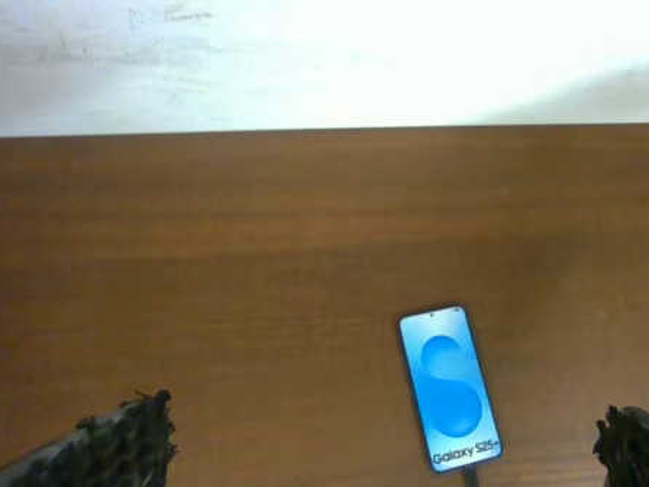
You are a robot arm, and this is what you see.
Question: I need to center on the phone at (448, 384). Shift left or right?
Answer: Right.

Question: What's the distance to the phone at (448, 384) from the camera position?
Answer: Around 485mm.

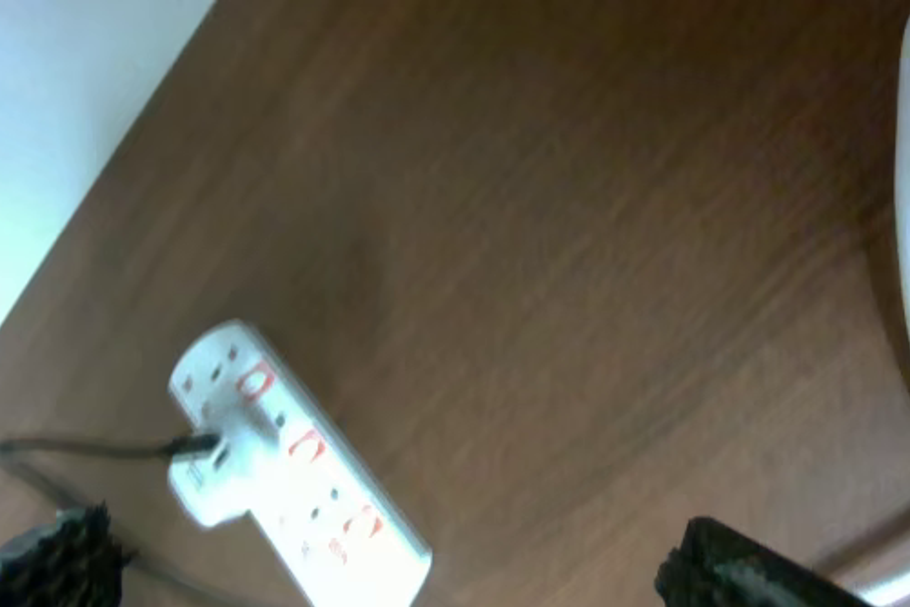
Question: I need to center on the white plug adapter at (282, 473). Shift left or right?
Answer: Left.

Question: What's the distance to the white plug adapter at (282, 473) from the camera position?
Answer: Around 341mm.

